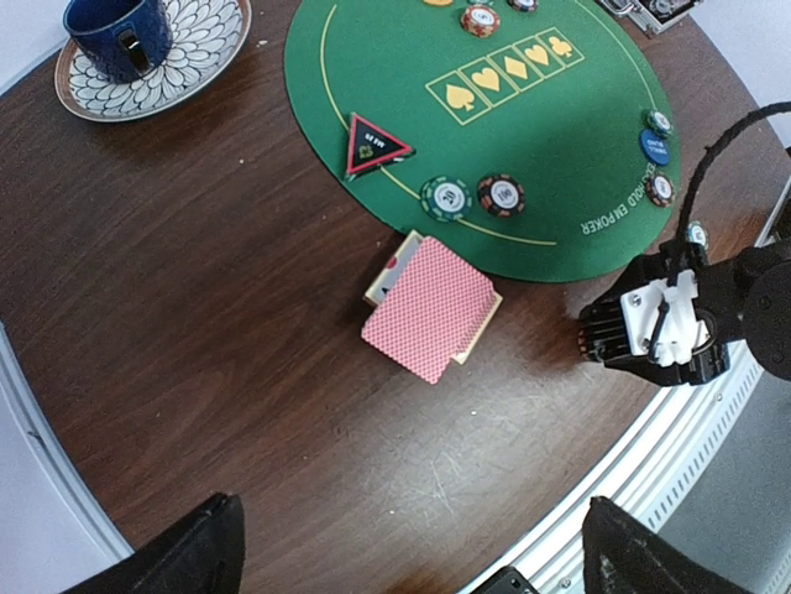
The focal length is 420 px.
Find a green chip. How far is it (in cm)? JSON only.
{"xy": [446, 198], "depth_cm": 34.5}
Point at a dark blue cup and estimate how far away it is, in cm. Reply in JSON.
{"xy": [125, 36], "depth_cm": 23.0}
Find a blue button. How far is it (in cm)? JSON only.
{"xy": [655, 147], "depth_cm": 41.5}
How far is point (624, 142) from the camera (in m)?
0.410
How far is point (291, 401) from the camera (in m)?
0.305
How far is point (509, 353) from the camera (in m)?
0.345
